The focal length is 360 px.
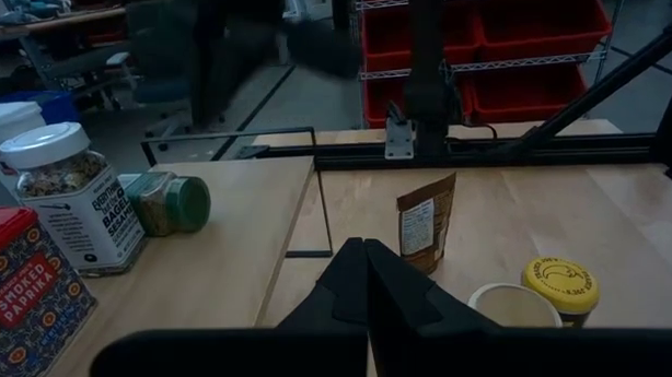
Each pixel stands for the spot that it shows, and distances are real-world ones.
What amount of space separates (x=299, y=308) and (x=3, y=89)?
4101 millimetres

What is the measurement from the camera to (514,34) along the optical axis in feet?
5.96

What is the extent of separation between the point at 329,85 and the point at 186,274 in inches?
146.46

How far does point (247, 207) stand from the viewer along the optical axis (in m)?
0.32

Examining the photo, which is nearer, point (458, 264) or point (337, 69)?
point (337, 69)

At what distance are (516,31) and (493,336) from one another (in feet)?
7.08

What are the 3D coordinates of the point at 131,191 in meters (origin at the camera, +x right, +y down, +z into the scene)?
(-0.164, 0.003, 0.282)

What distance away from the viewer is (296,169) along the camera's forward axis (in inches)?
14.60

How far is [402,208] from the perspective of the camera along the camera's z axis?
35.0 centimetres

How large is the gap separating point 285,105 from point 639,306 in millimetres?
3315

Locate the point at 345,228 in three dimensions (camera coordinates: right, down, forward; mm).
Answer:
(13, 58, 509)

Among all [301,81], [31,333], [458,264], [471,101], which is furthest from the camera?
[301,81]

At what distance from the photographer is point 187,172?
0.39 m

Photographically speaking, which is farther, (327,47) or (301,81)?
(301,81)

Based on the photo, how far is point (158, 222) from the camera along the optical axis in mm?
282

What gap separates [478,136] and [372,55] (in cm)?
122.3

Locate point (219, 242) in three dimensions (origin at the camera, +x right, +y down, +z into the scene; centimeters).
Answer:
(-9.3, 4.3, 28.2)

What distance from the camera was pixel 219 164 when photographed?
0.40 meters

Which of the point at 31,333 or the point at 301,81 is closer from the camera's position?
the point at 31,333

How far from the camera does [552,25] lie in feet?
5.88

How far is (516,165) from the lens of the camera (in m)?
0.60

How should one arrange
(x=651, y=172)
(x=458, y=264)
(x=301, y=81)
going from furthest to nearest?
(x=301, y=81) > (x=651, y=172) > (x=458, y=264)

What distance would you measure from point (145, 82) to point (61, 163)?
10.137 feet
